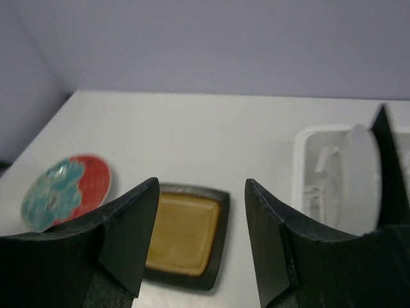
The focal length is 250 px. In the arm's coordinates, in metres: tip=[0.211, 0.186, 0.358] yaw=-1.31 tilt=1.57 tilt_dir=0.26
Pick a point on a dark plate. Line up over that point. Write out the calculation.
Dark plate: pixel (388, 160)
Going straight down, the gripper lands at: (242, 298)
Error right in the image ≈ 0.205 m
Error up in the image ≈ 0.111 m
Image right, in the arm's axes = (cos(yaw), sin(yaw)) = (cos(-1.31), sin(-1.31)) = (0.258, -0.966)
Image up, in the arm's axes = (-sin(yaw), cos(yaw)) = (0.966, 0.258)
Move = error right * image right + error up * image up = 0.205 * (0.258, -0.966) + 0.111 * (0.966, 0.258) = (0.160, -0.169) m
Goal = tip + move = (0.211, 0.186) + (0.160, -0.169) = (0.371, 0.017) m
Length of the move = sqrt(0.160^2 + (-0.169)^2) = 0.233 m
Lined up before moving (within 0.02 m)? 0.233 >= 0.02, so no
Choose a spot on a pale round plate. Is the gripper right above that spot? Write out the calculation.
Pale round plate: pixel (362, 176)
Going straight down, the gripper lands at: (242, 298)
Error right in the image ≈ 0.172 m
Error up in the image ≈ 0.098 m
Image right, in the arm's axes = (cos(yaw), sin(yaw)) = (cos(-1.31), sin(-1.31)) = (0.258, -0.966)
Image up, in the arm's axes = (-sin(yaw), cos(yaw)) = (0.966, 0.258)
Move = error right * image right + error up * image up = 0.172 * (0.258, -0.966) + 0.098 * (0.966, 0.258) = (0.139, -0.141) m
Goal = tip + move = (0.211, 0.186) + (0.139, -0.141) = (0.350, 0.045) m
Length of the move = sqrt(0.139^2 + (-0.141)^2) = 0.198 m
Lined up (within 0.02 m)? 0.198 >= 0.02, so no
